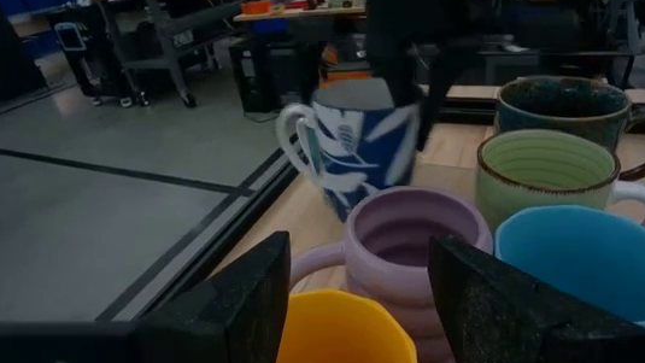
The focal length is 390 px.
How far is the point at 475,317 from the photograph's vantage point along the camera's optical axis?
79mm

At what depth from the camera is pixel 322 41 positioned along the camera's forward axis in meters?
2.67

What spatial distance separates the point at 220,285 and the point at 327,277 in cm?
32.5

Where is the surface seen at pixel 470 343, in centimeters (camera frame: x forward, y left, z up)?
(8.1, -3.1, -3.4)

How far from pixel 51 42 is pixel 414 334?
16.322 feet

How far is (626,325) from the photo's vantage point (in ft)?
0.19

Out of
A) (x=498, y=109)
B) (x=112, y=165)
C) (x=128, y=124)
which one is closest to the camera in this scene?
(x=498, y=109)

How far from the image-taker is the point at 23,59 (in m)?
3.78

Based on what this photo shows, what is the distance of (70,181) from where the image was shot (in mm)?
2502

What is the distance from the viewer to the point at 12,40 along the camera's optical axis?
3680 mm

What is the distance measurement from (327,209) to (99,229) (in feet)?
6.28

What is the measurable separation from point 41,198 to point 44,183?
7.63 inches

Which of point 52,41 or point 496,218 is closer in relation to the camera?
point 496,218

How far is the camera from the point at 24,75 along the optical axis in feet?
12.52

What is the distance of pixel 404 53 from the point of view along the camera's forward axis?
0.26m

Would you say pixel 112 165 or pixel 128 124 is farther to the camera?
pixel 128 124

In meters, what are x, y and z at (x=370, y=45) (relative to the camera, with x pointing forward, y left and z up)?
(0.267, -0.033, 0.093)

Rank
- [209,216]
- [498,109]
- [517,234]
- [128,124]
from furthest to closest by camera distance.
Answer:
[128,124], [209,216], [498,109], [517,234]

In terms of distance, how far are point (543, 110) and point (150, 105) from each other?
144.78 inches

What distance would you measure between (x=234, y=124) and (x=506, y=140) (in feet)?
9.08

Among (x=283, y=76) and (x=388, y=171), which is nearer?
(x=388, y=171)

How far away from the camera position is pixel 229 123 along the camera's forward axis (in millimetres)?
2952

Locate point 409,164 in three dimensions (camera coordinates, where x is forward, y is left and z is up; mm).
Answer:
(303, -68, 13)
